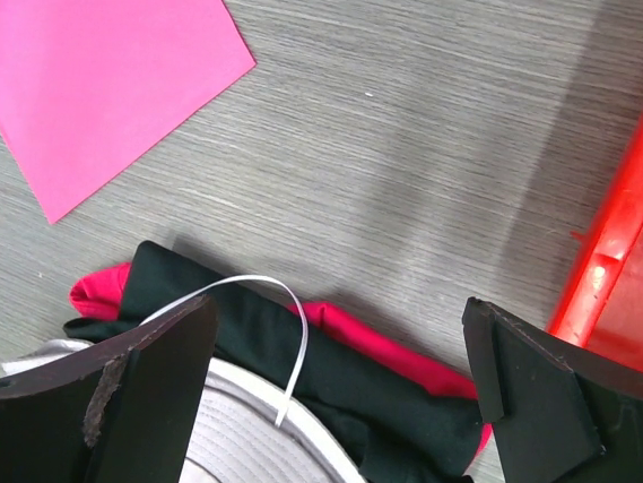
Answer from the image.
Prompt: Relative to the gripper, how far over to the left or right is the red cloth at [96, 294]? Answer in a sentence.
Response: The lateral offset of the red cloth at [96, 294] from the gripper fingertips is 0.179 metres left.

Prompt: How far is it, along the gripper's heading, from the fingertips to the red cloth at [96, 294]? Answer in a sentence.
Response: To be level with the red cloth at [96, 294], the gripper must still advance 0.099 metres.

